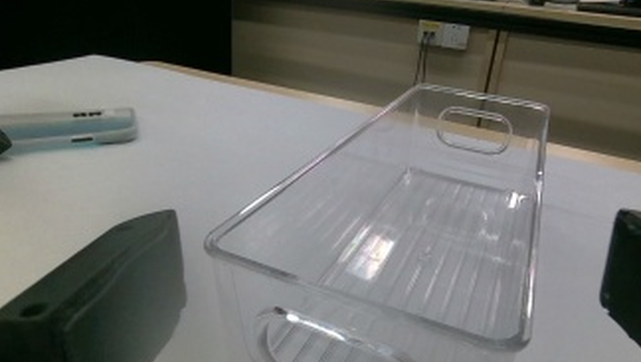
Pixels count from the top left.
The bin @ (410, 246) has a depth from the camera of 266 mm.
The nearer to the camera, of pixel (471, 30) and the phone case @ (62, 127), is the phone case @ (62, 127).
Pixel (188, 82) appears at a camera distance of 580 mm.
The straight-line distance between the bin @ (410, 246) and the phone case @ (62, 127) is 321 mm.
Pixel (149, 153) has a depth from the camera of 375 mm.
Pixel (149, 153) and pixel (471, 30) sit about 1306 mm from each other.
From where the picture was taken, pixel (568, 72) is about 1326 mm away.
